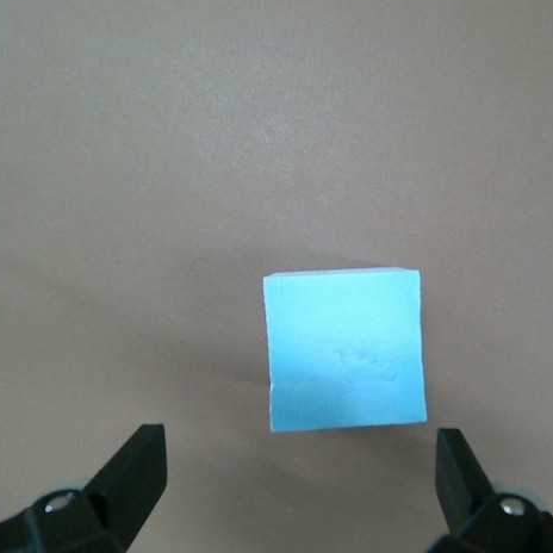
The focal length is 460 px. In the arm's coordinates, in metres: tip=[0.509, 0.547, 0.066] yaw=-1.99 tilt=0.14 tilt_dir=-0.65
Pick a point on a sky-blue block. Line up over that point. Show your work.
Sky-blue block: pixel (345, 333)
Where the gripper would land: (306, 420)
Gap right in the image: about 0.015 m
Gap up in the image: about 0.034 m
Image right, in the arm's axes = (cos(yaw), sin(yaw)) = (cos(-1.99), sin(-1.99)) = (-0.407, -0.913)
Image up, in the arm's axes = (-sin(yaw), cos(yaw)) = (0.913, -0.407)
Move = gap right * image right + gap up * image up = 0.015 * (-0.407, -0.913) + 0.034 * (0.913, -0.407) = (0.025, -0.028) m
New position = tip + move = (0.509, 0.547) + (0.025, -0.028) = (0.534, 0.519) m
Length of the move = sqrt(0.025^2 + (-0.028)^2) = 0.038 m
Lined up before moving (within 0.02 m)? 0.038 >= 0.02, so no
